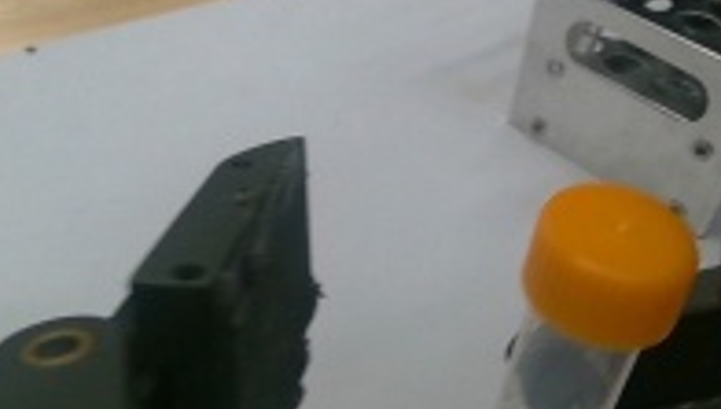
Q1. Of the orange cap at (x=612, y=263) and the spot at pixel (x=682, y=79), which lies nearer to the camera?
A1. Comparing the orange cap at (x=612, y=263) and the spot at pixel (x=682, y=79), the smaller distance from the camera belongs to the orange cap at (x=612, y=263).

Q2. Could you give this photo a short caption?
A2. Capped tube beside a robot gripper

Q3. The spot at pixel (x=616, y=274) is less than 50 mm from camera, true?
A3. No.

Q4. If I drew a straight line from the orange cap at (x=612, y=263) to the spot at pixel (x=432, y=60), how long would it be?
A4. As the crow flies, the orange cap at (x=612, y=263) to the spot at pixel (x=432, y=60) is 312 mm.

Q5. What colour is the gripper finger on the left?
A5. It is black.

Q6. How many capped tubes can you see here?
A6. There is one capped tube.

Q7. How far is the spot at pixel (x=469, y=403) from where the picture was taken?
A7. The spot at pixel (x=469, y=403) sits 240 mm from the camera.

